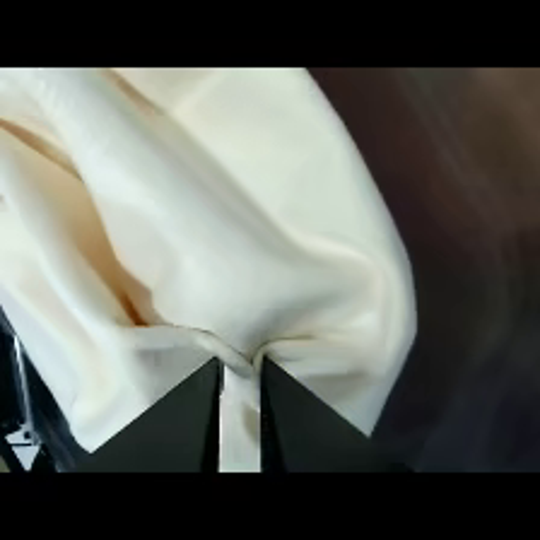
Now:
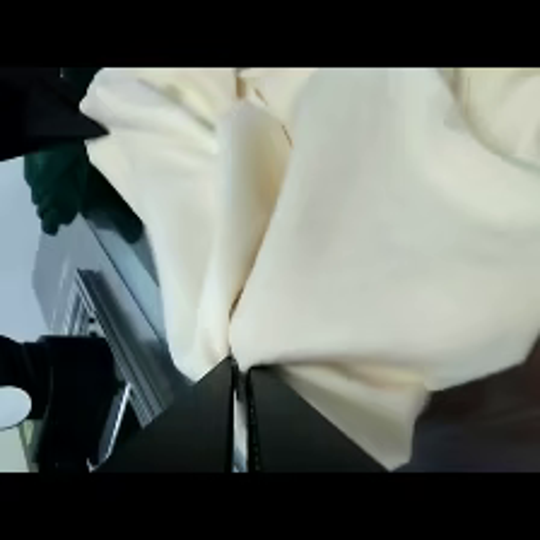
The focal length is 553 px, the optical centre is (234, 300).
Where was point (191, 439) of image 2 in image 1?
on the gripper
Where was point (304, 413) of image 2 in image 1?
on the gripper
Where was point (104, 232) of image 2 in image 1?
out of view
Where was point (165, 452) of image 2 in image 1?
on the gripper
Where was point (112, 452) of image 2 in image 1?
on the gripper
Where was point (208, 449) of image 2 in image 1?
on the gripper
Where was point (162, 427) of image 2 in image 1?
on the gripper
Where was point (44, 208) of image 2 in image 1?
out of view
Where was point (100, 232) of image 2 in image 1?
out of view
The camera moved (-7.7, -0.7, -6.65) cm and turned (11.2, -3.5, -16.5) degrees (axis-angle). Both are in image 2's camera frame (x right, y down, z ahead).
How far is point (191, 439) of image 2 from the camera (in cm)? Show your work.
Same point in image 1: it moves with the camera, so can't triangulate
Depth by eye ≈ 13.2 cm
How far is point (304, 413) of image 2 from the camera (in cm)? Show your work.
Same point in image 1: it moves with the camera, so can't triangulate
Depth by eye ≈ 15.5 cm
